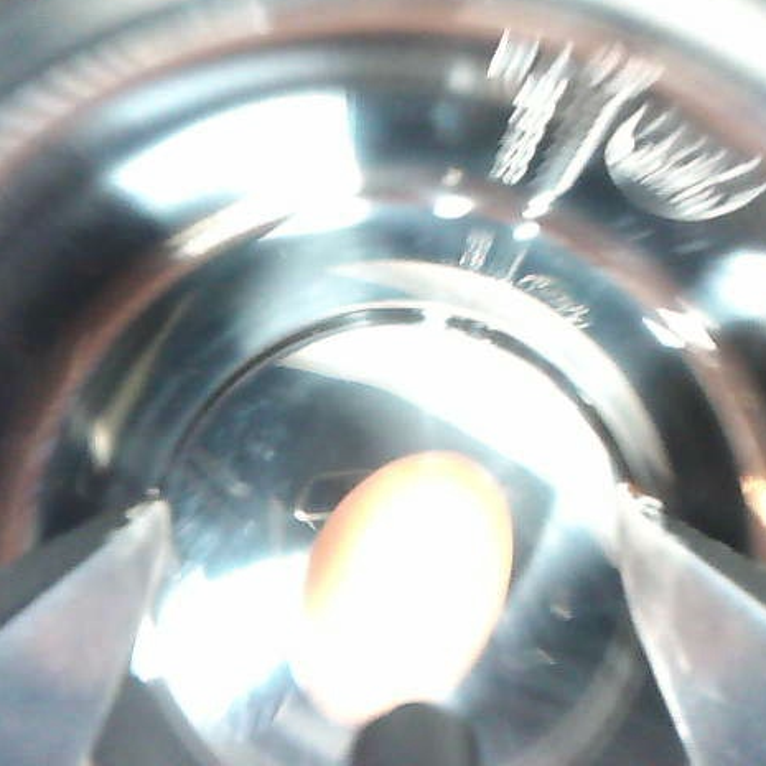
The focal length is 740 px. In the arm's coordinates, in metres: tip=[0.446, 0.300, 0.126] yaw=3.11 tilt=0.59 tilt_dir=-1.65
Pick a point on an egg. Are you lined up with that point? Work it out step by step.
Egg: at (412, 555)
Spot straight below the gripper: (399, 515)
Error right in the picture ≈ 0.003 m
Error up in the picture ≈ -0.008 m
Picture right, in the arm's axes = (cos(yaw), sin(yaw)) = (cos(3.11), sin(3.11)) = (-1.000, 0.032)
Picture up, in the arm's axes = (-sin(yaw), cos(yaw)) = (-0.032, -1.000)
Move = error right × picture right + error up × picture up = 0.003 × (-1.000, 0.032) + (-0.008) × (-0.032, -1.000) = (-0.003, 0.008) m
Target = tip + move = (0.446, 0.300) + (-0.003, 0.008) = (0.443, 0.308) m
Distance to move = √((-0.003)² + 0.008²) = 0.009 m
Lined up (within 0.02 m)? 0.009 < 0.02, so yes
